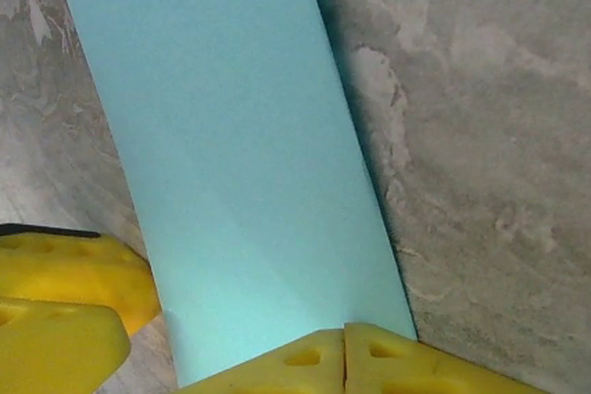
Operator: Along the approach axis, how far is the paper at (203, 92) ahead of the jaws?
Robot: 3.4 centimetres
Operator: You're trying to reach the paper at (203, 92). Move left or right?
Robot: Left
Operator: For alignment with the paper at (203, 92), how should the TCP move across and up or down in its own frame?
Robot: Left: 2.9 centimetres / up: 3.5 centimetres
